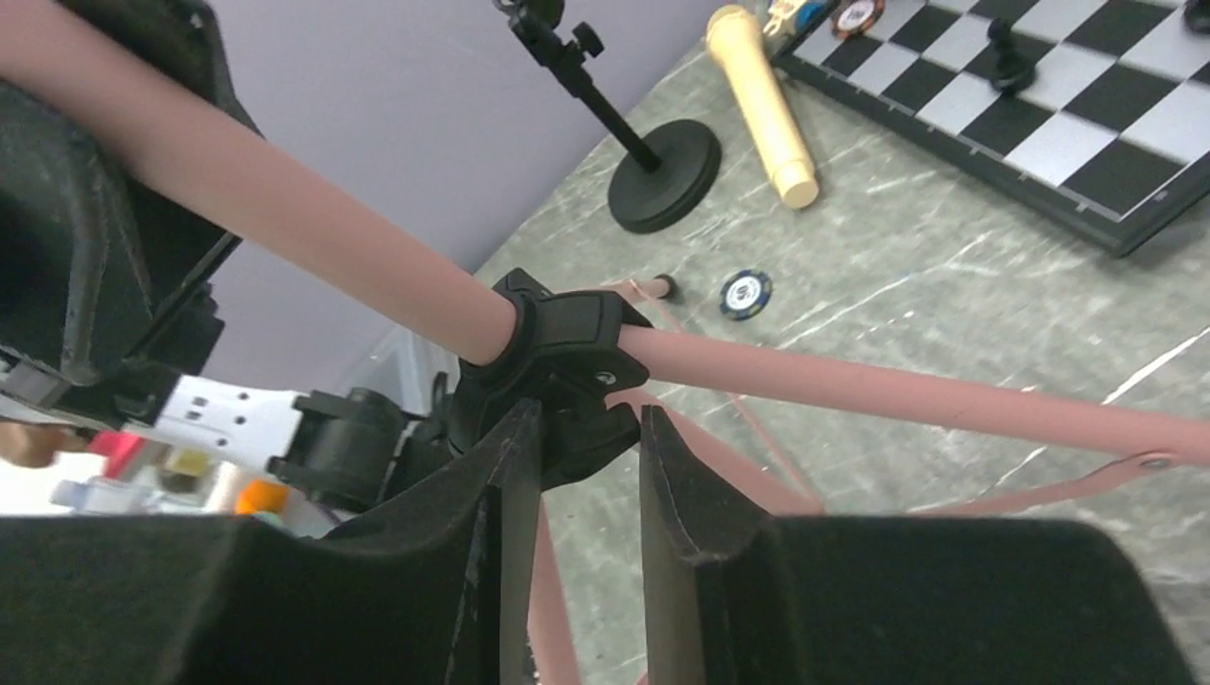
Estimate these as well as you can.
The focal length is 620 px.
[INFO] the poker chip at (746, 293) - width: 38 millimeters
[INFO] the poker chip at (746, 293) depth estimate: 437 millimeters
